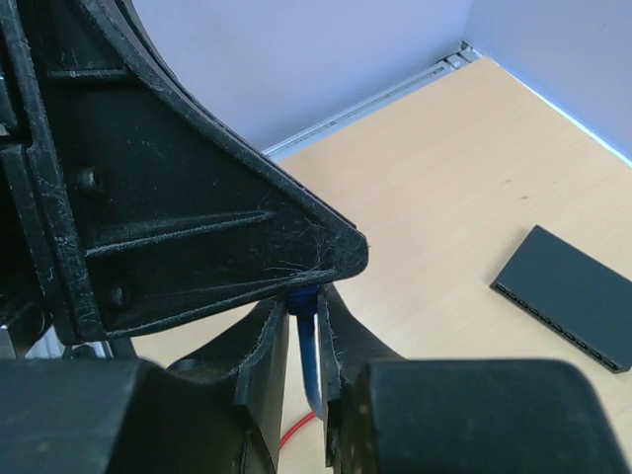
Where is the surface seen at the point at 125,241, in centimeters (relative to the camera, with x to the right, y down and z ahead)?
(-4.8, 0.0, 9.7)

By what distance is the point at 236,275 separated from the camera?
0.114 m

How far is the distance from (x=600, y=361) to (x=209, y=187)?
1.618ft

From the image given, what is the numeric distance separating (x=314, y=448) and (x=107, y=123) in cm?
41.2

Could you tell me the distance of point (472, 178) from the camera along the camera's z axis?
1.818 ft

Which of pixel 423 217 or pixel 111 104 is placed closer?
pixel 111 104

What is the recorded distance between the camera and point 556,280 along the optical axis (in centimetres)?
45.5

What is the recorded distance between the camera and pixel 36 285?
0.093 meters

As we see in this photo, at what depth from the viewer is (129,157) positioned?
94 millimetres

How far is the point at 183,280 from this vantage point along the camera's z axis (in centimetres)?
10.9

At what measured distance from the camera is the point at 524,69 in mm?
627

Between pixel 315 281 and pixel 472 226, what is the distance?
45.0 centimetres

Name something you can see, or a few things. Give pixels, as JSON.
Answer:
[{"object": "blue cable", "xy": [312, 360]}]

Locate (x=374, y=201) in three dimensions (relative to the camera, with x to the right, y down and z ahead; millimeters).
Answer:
(80, -53, 548)

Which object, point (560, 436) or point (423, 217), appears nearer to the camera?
point (560, 436)

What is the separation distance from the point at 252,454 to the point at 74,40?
9.2cm

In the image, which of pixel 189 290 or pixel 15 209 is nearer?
pixel 15 209

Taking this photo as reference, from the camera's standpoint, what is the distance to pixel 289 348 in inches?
18.29
